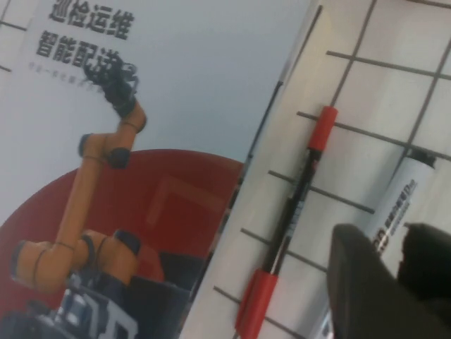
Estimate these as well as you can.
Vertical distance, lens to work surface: 25 cm
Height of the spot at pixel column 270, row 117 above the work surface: 3 cm
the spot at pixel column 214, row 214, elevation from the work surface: 4 cm
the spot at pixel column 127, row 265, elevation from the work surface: 4 cm
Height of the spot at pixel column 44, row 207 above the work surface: 4 cm
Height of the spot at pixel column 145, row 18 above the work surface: 4 cm
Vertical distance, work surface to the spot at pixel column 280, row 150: 0 cm
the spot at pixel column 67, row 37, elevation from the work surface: 4 cm
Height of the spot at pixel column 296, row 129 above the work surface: 0 cm
